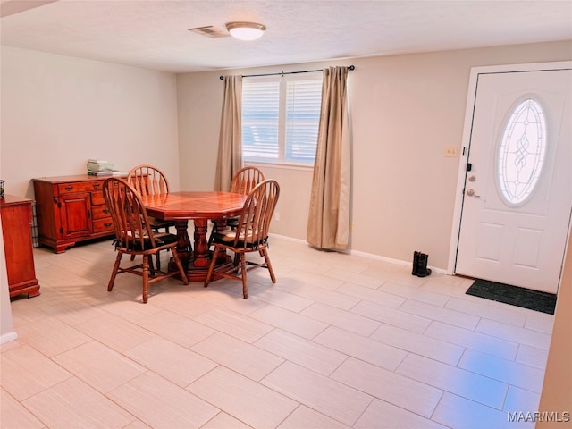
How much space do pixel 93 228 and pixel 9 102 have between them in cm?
161

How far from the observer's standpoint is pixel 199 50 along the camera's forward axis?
4102 mm

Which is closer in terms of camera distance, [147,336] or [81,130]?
[147,336]

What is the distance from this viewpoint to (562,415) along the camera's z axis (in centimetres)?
121

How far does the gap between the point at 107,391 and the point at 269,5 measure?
253 centimetres

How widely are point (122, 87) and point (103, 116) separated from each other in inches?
20.1

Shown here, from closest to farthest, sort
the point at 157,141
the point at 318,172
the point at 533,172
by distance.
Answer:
the point at 533,172
the point at 318,172
the point at 157,141

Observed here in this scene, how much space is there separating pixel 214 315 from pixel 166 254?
5.73 feet

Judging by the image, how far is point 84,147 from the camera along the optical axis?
16.3 feet

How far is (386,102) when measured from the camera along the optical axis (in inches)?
166

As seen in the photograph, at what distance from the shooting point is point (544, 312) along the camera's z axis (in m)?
3.22

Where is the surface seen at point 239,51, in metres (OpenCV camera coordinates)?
(-0.50, -1.73, 4.15)

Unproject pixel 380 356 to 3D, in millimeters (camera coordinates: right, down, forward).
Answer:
(612, 920, 2539)

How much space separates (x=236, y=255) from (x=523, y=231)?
2749 millimetres

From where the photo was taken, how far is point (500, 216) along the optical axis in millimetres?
3736

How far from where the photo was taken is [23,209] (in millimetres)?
3209

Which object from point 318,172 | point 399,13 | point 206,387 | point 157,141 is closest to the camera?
point 206,387

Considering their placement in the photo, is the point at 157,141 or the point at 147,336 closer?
the point at 147,336

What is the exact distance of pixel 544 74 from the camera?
337 centimetres

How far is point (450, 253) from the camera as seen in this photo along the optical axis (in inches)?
159

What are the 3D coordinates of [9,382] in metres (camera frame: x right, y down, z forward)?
(-1.54, 0.94, 2.18)

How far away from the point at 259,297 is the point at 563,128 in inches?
118

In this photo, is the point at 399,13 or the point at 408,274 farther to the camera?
the point at 408,274
